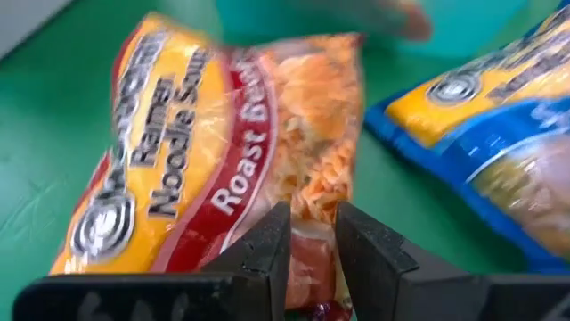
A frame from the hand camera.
If the image were flipped horizontally, which would be further left, the Maruchan logo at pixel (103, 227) or the yellow-and-blue soy sauce packet at pixel (477, 124)? Return JSON.

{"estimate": "the yellow-and-blue soy sauce packet"}

If a horizontal line swept down the image from its top edge, which would it touch first, the yellow-and-blue soy sauce packet at pixel (477, 124) or the Maruchan logo? Return JSON.

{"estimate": "the yellow-and-blue soy sauce packet"}

Approaching the yellow-and-blue soy sauce packet at pixel (477, 124) to sweep it over to the Maruchan logo: come at it from the left or right, in camera terms? Return JSON.

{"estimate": "right"}

